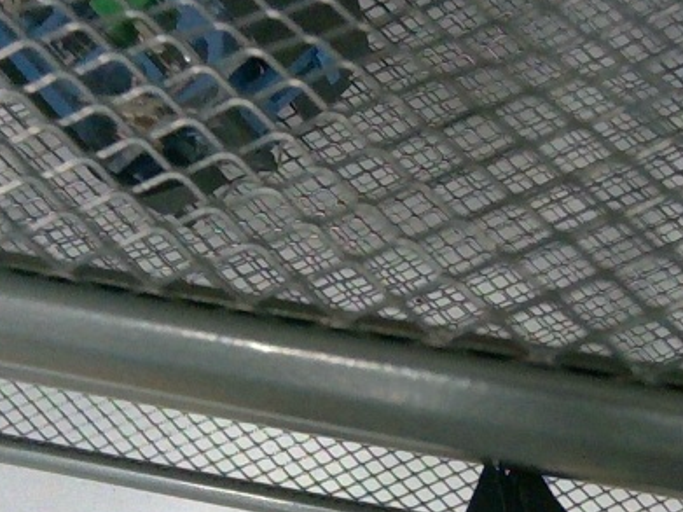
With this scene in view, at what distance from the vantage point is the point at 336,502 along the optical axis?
0.488ft

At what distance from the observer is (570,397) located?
3.04 inches

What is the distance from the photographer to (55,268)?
0.090 m

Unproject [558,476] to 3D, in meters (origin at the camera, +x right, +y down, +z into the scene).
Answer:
(0.026, 0.027, 0.080)

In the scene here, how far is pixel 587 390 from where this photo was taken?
7.7 centimetres

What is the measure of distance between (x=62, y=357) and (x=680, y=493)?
0.246 ft

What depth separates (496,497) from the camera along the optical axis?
0.076 m

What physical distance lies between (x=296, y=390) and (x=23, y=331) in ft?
0.109

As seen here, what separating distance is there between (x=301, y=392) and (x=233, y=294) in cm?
1.5

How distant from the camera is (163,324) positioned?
8.3 cm

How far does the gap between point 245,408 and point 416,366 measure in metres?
0.021

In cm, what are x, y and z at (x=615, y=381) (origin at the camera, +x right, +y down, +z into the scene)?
(3.2, 1.5, 7.8)

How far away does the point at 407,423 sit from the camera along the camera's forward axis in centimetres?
8.0

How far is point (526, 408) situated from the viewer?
7.8cm

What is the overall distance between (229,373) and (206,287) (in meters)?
0.012

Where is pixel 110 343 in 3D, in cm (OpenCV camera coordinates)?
(-2.7, 1.0, 8.4)

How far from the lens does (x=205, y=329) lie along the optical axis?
8.3cm
